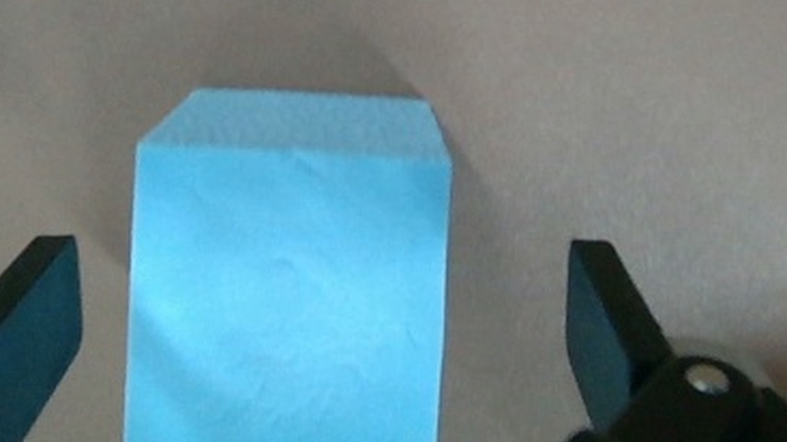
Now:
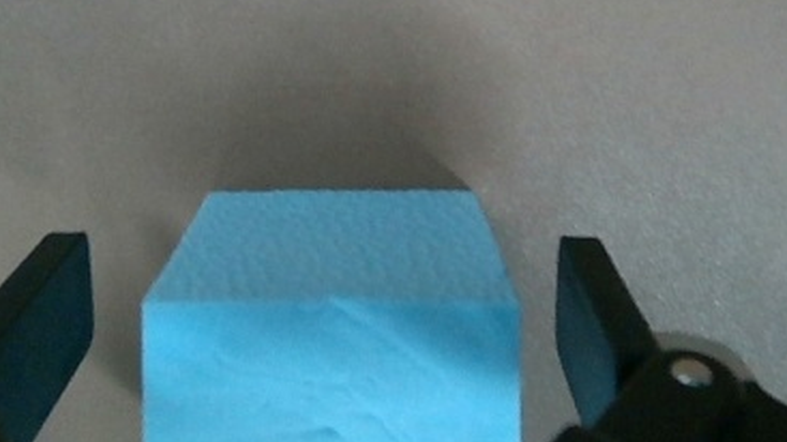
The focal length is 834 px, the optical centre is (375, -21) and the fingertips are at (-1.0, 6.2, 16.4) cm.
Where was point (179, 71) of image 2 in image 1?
out of view
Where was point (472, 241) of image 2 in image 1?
[419, 128]
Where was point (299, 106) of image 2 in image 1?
[278, 17]
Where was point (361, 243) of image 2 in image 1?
[324, 123]
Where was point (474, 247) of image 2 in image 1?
[420, 131]
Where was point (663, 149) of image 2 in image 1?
[597, 74]
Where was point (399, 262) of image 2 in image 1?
[354, 134]
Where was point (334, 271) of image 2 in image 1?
[299, 136]
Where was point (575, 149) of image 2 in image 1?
[520, 68]
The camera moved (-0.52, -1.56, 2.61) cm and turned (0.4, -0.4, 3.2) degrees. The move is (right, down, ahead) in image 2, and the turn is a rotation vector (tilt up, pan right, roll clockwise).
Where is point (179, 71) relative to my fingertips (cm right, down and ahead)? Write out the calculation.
In image 1: out of view, so can't triangulate
Estimated depth: about 18.5 cm
Right of the camera = (x - centre x) * depth / focal length = (179 - 375) * 18.5 / 834 = -4.3 cm
Down from the camera = (y - centre y) * depth / focal length = (71 - (-21)) * 18.5 / 834 = 2.0 cm
Offset = (right, down, depth) - fingertips = (-4.3, 2.0, 18.5) - (-1.0, 6.2, 16.4) = (-3.3, -4.2, 2.1) cm
Between the fingers? no
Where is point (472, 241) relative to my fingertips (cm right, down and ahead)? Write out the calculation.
In image 1: (419, 128)
Lens distortion: small
With the camera's turn undone = (419, 128) rotated by (-0.4, 0.4, -3.2) degrees = (433, 131)
Parallax in y = 131 - 241 = -110 px
Pixels from centre = 131 - (-21) = 152 px
Depth = (focal length * move down - pixels from centre * move ahead) / parallax = (834 * (-1.56) - 152 * 2.61) / (-110) = (-1301.04 - 396.72) / (-110) = -1697.76 / (-110) = 15.4 cm
Right of the camera = (x - centre x) * depth / focal length = (472 - 375) * 15.4 / 834 = 1.8 cm
Down from the camera = (y - centre y) * depth / focal length = (241 - (-21)) * 15.4 / 834 = 4.8 cm
Offset = (right, down, depth) - fingertips = (1.8, 4.8, 15.4) - (-1.0, 6.2, 16.4) = (2.8, -1.4, -1.0) cm
Between the fingers? maybe
